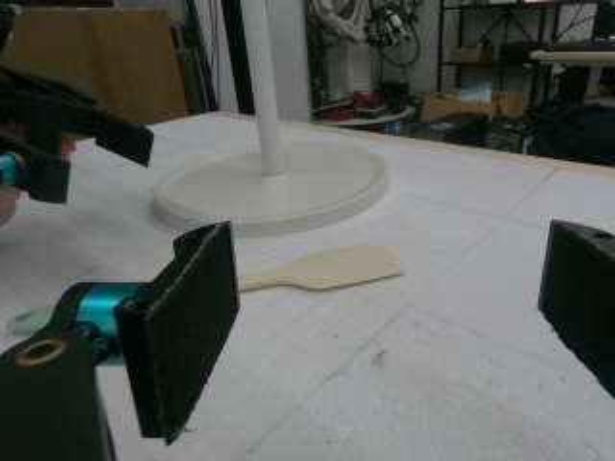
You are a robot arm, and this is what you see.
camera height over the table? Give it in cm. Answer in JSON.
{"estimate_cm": 13.7}
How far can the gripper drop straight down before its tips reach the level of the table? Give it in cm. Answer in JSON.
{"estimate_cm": 7.9}
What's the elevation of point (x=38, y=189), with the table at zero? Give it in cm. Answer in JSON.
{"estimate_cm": 7.2}
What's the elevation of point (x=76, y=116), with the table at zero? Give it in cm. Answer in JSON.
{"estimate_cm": 9.1}
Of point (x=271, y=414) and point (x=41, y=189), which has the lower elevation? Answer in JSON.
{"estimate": "point (x=271, y=414)"}
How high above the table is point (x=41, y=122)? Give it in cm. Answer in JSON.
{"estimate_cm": 9.0}
